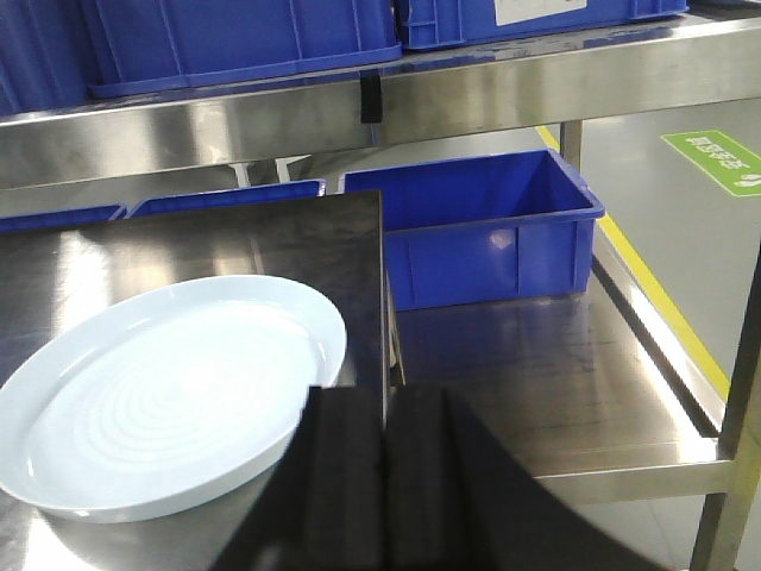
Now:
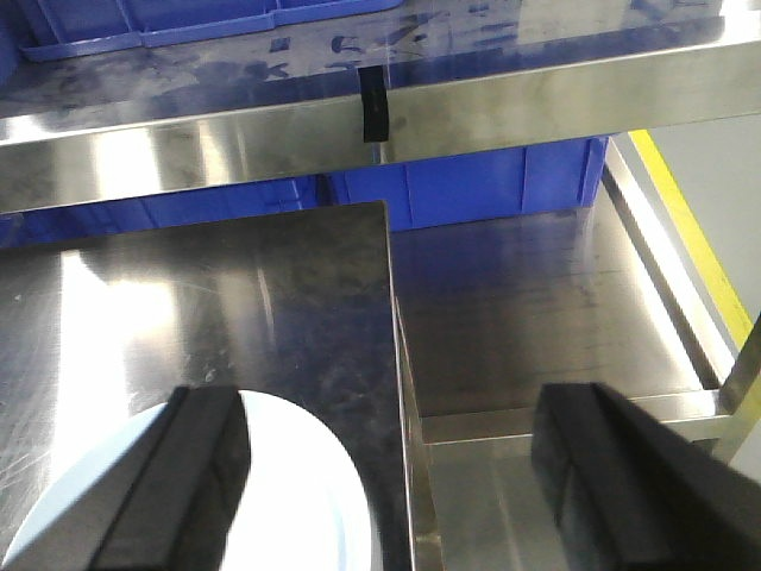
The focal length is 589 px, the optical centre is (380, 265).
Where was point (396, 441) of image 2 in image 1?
[376, 314]
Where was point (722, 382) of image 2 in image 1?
[720, 429]
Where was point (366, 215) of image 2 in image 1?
[363, 197]
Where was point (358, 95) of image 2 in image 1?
[357, 80]
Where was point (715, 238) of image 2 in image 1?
[718, 352]
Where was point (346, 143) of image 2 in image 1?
[347, 123]
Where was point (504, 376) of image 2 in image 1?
[502, 430]
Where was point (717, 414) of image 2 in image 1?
[718, 459]
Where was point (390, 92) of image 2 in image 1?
[383, 78]
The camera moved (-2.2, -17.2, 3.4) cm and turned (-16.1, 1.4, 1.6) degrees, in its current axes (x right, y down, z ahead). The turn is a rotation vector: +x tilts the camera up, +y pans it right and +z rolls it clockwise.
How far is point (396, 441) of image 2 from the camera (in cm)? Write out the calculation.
Same point in image 1: (376, 314)
Lens distortion: small
With the camera's turn undone = (376, 314) rotated by (16.1, -1.4, -1.6) degrees = (360, 147)
Disparity in y = 147 - 441 = -294 px
Pixels from centre = 147 - 265 = -118 px
Depth = (focal length * move down - pixels from centre * move ahead) / disparity = (589 * (-17.2) - (-118) * 3.4) / (-294) = (-10130.8 - (-401.2)) / (-294) = -9729.6 / (-294) = 33.1 cm
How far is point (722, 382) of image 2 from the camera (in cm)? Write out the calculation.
Same point in image 1: (720, 429)
Lens distortion: small
With the camera's turn undone = (720, 429) rotated by (16.1, -1.4, -1.6) degrees = (692, 250)
Disparity in y = 250 - 382 = -132 px
Pixels from centre = 250 - 265 = -15 px
Depth = (focal length * move down - pixels from centre * move ahead) / disparity = (589 * (-17.2) - (-15) * 3.4) / (-132) = (-10130.8 - (-51)) / (-132) = -10079.8 / (-132) = 76.4 cm
